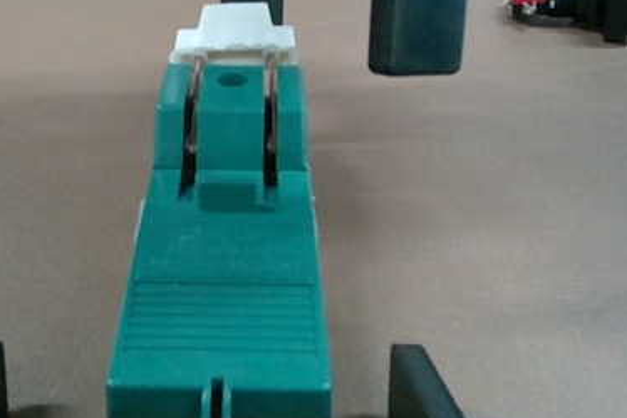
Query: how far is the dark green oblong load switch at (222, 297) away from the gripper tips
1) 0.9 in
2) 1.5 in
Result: 2
